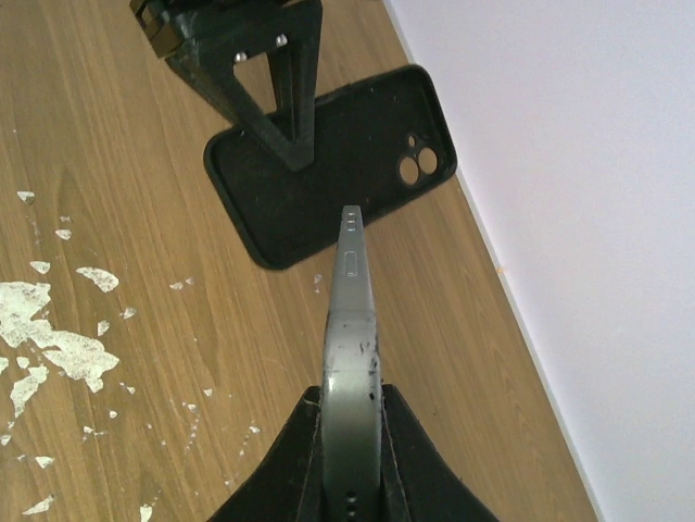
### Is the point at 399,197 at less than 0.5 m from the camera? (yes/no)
Yes.

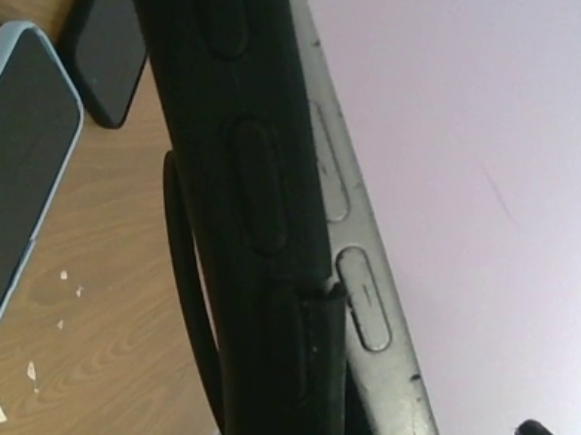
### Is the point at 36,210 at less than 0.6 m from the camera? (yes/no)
Yes.

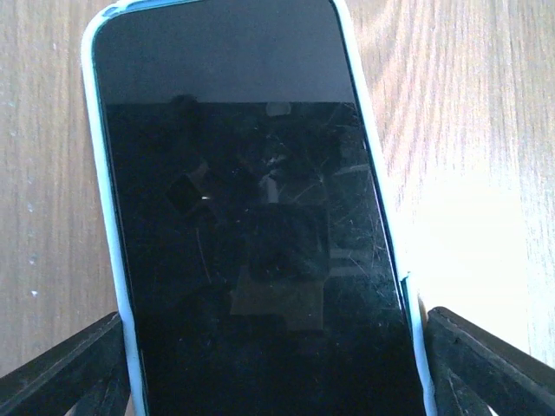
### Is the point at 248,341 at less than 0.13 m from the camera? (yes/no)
Yes.

